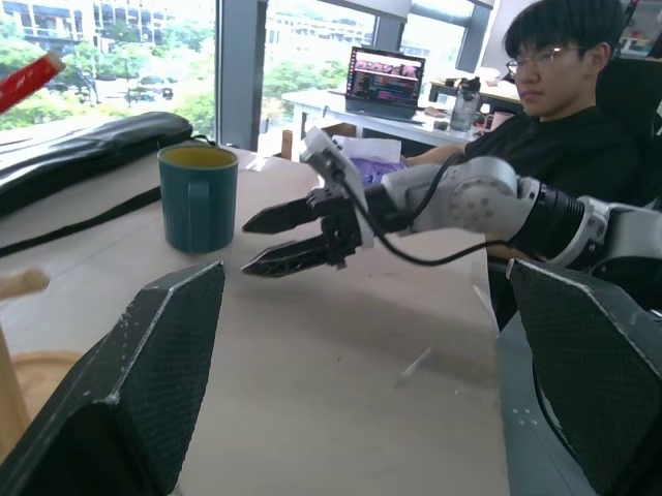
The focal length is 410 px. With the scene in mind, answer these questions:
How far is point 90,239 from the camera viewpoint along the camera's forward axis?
1.362ft

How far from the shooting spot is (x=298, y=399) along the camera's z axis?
0.28m

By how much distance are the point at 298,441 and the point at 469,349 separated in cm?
16.8

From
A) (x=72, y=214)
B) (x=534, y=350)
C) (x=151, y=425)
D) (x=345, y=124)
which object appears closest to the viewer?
(x=151, y=425)

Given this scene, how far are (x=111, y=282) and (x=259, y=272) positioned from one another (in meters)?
0.13

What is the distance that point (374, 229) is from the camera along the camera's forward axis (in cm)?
33.9

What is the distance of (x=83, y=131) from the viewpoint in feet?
1.97

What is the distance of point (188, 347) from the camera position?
7.7 centimetres

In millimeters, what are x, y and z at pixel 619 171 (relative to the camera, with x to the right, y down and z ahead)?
(558, -152, 794)

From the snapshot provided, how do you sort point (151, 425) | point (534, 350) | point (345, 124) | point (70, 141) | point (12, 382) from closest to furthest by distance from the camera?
point (151, 425), point (534, 350), point (12, 382), point (70, 141), point (345, 124)

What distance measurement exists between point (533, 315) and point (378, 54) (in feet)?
4.46

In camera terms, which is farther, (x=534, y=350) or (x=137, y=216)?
(x=137, y=216)

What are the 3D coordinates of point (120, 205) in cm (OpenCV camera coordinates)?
(-25.1, -5.2, 48.0)

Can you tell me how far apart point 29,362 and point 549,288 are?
31.0 centimetres

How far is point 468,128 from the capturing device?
4.400 feet

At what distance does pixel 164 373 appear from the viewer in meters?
0.07

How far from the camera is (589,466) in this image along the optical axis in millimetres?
71

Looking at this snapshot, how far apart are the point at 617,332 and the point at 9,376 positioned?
220 millimetres

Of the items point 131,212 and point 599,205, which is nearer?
point 599,205

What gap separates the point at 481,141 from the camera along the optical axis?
3.504 ft

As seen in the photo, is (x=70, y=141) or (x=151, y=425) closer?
(x=151, y=425)

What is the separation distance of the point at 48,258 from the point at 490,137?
0.97m

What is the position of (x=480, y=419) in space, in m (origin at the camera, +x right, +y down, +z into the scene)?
(0.102, 0.118, 0.281)
